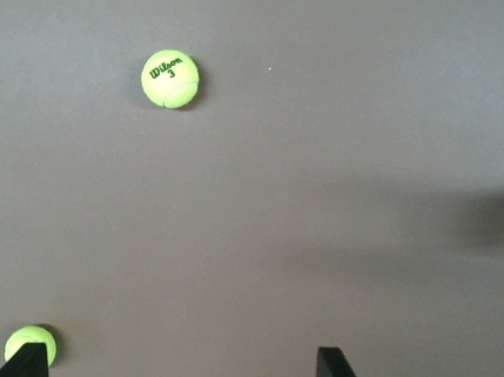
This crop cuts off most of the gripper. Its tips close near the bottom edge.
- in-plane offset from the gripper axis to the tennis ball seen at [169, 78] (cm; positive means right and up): [-3.9, 17.1]
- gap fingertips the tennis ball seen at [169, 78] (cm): 41.6
